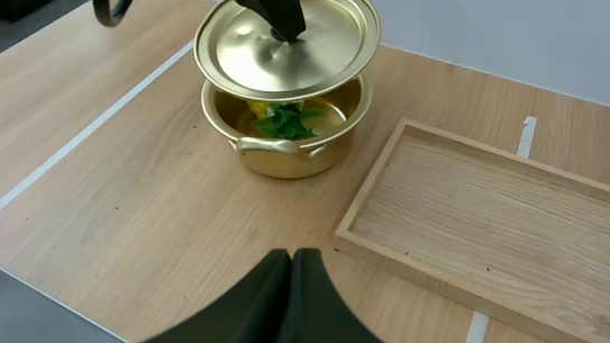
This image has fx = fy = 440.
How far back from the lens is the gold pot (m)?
approximately 0.481 m
